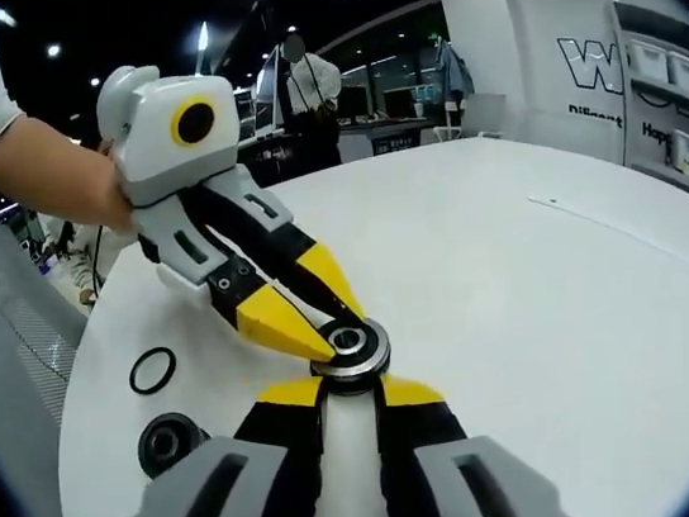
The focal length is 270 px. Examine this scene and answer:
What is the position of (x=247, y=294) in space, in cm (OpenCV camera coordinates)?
(-4.3, 1.6, 11.4)

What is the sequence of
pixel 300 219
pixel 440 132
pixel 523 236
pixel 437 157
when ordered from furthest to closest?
pixel 440 132 > pixel 437 157 > pixel 300 219 > pixel 523 236

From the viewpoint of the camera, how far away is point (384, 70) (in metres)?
3.32

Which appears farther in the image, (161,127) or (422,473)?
(161,127)

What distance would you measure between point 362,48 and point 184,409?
478.1cm

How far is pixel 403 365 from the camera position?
132mm

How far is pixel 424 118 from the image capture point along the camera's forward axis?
2191 millimetres

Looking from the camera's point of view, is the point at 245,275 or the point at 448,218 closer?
the point at 245,275

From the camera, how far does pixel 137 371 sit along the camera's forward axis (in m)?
0.14

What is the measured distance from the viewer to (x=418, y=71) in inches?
114.97

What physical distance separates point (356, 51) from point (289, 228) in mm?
4775

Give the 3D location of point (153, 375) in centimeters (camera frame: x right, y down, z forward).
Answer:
(-13.3, 8.3, 14.0)

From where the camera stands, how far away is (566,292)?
0.475ft

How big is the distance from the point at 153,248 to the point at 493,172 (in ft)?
1.67

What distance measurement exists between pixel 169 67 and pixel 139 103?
4.86 meters

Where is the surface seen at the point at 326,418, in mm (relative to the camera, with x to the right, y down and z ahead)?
(-8, 75, 109)

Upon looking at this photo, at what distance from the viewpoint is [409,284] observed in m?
0.19

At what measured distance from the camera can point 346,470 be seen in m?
0.09

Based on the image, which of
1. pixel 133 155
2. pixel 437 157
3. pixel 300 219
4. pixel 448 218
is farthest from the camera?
pixel 437 157

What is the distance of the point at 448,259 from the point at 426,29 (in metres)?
3.88

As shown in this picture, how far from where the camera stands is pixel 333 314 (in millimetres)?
142

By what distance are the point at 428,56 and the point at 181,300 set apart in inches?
152.36

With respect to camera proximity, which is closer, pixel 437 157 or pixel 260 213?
pixel 260 213
